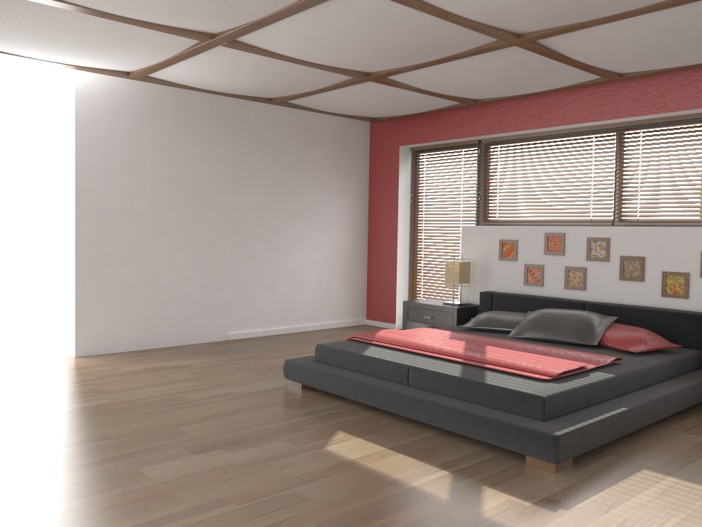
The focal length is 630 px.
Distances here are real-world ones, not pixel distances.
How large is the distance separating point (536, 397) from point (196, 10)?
2764 millimetres

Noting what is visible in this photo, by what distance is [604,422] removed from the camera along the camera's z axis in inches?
127

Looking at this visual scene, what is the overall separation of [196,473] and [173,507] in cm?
36

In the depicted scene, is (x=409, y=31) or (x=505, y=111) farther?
(x=505, y=111)

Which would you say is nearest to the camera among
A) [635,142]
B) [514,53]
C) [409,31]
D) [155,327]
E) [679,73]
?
[409,31]

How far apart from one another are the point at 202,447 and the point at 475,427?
1.41m

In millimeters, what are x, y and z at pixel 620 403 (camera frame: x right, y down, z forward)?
(1508, 780, 3522)

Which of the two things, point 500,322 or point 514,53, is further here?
point 500,322

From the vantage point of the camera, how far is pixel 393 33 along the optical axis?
3.84m

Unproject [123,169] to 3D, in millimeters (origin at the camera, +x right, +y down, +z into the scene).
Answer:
(-2018, -836, 5588)

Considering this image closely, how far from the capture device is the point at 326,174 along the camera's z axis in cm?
711

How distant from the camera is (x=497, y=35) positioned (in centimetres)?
395

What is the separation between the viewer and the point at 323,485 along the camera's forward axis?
2.77 metres

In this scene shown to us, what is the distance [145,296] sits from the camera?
19.0ft

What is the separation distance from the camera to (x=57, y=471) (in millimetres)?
2880

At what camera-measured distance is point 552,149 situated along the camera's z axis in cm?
592

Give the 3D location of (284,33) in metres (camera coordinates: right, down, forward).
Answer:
(-0.42, -1.45, 3.96)

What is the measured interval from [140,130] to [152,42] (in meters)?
1.59

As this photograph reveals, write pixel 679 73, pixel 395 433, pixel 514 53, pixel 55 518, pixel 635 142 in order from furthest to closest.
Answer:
pixel 635 142, pixel 679 73, pixel 514 53, pixel 395 433, pixel 55 518

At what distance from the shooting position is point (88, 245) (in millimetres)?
5416

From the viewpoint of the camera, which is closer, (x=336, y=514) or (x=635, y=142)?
(x=336, y=514)

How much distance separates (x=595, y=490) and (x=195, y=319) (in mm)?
4257

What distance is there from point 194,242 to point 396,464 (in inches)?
145
